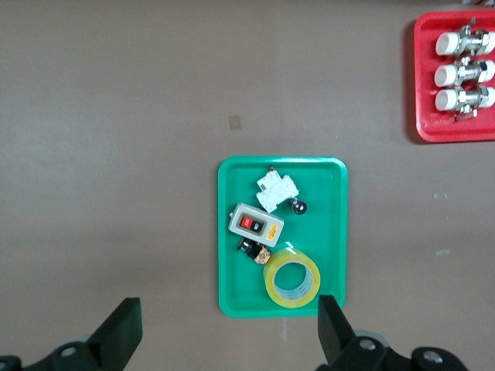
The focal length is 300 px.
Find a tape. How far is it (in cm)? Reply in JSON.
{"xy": [296, 297], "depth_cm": 61.4}
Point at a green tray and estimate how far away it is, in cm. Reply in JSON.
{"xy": [317, 232], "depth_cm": 64.2}
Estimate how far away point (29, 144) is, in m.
0.595
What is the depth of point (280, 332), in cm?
65.4
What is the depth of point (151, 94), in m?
0.603
